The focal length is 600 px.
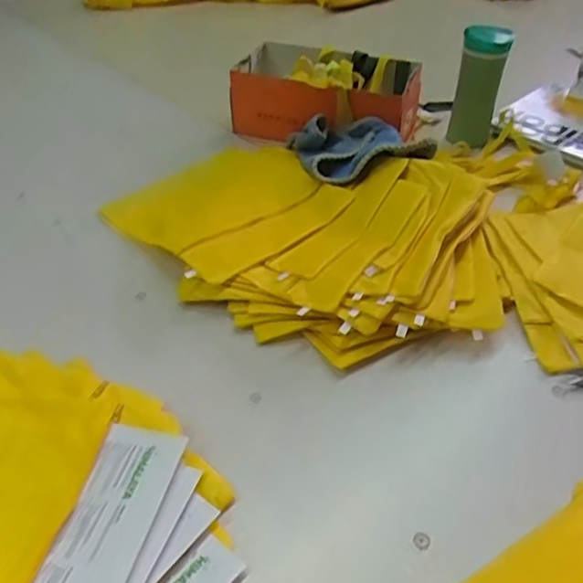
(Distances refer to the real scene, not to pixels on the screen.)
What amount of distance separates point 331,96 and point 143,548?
712 mm

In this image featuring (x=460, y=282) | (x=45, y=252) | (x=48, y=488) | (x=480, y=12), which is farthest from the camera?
(x=480, y=12)

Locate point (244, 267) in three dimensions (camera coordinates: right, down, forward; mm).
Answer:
(-59, -31, 762)

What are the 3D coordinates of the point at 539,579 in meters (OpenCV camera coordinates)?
(0.183, 0.212, 0.445)

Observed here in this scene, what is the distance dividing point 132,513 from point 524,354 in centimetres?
45.5

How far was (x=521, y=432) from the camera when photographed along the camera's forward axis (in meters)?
0.646

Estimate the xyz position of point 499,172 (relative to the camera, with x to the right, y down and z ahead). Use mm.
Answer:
(357, -205, 1039)

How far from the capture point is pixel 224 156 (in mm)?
1018

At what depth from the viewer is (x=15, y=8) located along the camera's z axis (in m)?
1.468

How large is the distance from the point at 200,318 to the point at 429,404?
288 mm

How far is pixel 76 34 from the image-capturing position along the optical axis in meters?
1.504

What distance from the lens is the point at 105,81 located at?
111.6 cm

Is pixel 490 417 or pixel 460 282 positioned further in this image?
pixel 460 282

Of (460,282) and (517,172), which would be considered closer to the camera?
(460,282)

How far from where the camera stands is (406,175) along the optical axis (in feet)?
2.792

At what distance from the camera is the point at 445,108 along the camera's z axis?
1.193 metres

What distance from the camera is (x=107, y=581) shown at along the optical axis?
479 mm

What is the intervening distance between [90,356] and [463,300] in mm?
462

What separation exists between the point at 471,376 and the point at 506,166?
50.2 cm

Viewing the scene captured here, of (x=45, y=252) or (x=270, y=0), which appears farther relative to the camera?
(x=270, y=0)

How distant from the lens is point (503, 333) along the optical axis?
0.702 meters

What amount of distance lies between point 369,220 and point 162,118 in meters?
0.482

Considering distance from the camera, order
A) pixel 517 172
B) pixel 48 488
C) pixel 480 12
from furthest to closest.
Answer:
1. pixel 480 12
2. pixel 517 172
3. pixel 48 488
